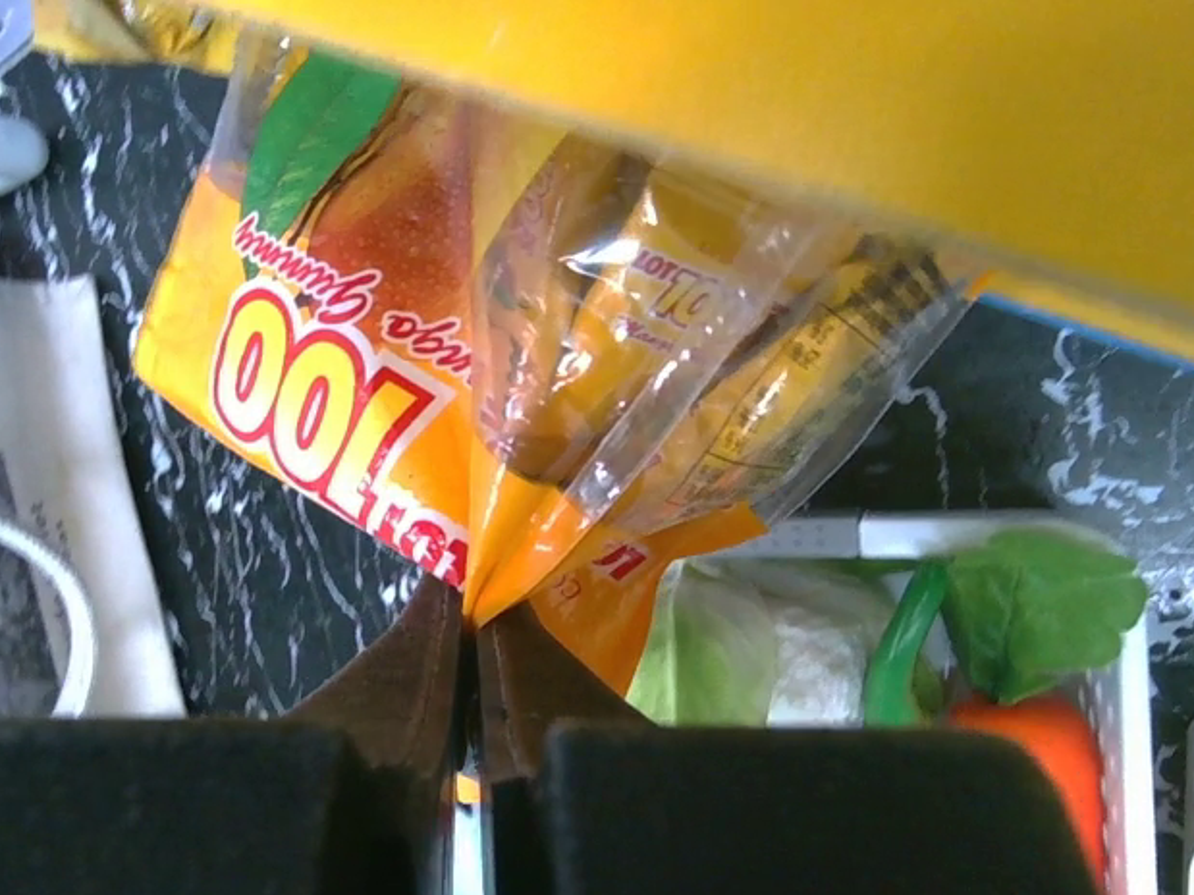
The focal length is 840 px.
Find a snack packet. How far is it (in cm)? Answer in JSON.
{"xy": [554, 352], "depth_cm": 12.1}
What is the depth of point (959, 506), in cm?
29.7
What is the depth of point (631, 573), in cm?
13.6
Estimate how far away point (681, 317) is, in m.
0.12
